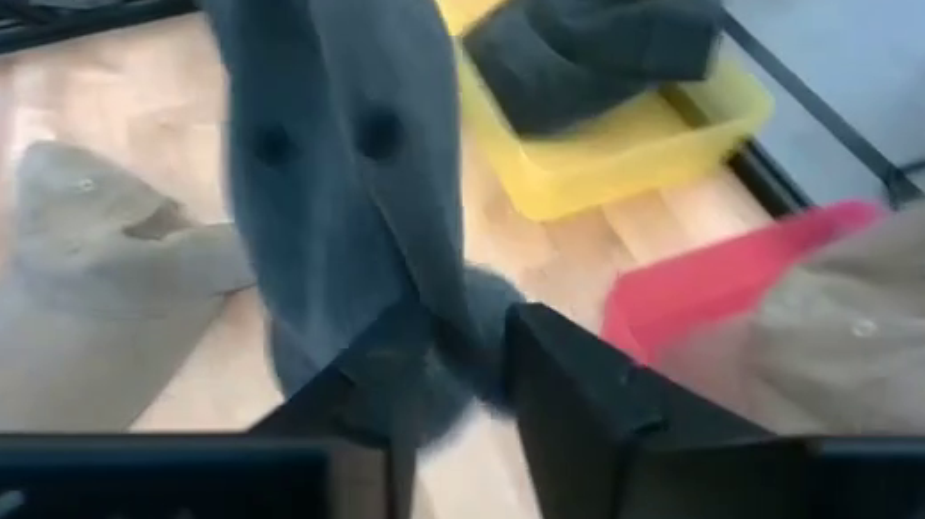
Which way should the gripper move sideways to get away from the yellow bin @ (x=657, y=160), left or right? Left
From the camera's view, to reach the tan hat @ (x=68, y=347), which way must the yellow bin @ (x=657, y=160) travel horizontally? Left
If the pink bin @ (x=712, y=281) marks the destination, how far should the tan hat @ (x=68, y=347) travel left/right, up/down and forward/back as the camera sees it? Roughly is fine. Right 41 cm, up 4 cm, back 1 cm
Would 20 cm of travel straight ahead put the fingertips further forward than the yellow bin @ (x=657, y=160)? Nope
